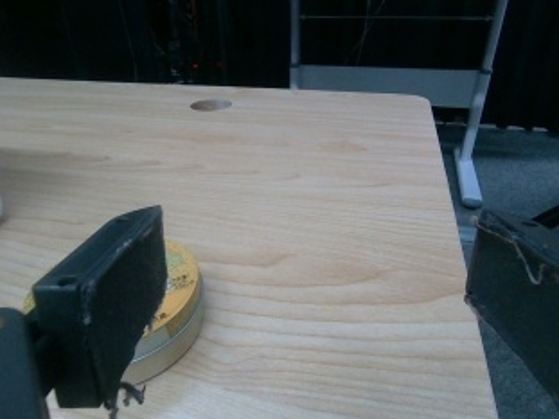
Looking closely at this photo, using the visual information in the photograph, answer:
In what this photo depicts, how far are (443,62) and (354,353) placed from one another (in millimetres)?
1837

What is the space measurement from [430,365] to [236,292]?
9.3 cm

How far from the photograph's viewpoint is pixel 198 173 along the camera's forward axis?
1.009 feet

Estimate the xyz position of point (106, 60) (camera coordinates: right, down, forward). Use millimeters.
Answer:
(-822, -711, 1851)

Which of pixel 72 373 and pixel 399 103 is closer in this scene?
pixel 72 373

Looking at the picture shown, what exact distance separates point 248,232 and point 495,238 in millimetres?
166

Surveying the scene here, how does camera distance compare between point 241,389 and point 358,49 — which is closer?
point 241,389

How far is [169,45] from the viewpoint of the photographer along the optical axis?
1.836m

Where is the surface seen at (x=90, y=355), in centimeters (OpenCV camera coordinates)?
(-3.2, 2.4, 6.5)

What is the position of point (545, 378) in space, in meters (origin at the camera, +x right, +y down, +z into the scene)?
(0.049, 0.031, 0.072)

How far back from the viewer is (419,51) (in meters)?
1.703

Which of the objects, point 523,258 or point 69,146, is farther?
point 69,146

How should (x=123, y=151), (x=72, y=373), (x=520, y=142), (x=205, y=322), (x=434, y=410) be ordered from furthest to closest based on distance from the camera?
(x=520, y=142), (x=123, y=151), (x=205, y=322), (x=434, y=410), (x=72, y=373)

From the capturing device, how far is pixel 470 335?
0.555 ft

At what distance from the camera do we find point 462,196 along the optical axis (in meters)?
1.339

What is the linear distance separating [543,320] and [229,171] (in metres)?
0.260

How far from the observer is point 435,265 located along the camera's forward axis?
210 mm

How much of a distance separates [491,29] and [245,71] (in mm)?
1040

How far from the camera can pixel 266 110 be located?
441 mm

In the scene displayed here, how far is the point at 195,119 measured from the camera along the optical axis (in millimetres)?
421

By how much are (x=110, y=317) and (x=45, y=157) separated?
0.328 m

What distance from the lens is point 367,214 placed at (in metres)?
0.253

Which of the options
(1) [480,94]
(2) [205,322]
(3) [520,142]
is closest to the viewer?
(2) [205,322]
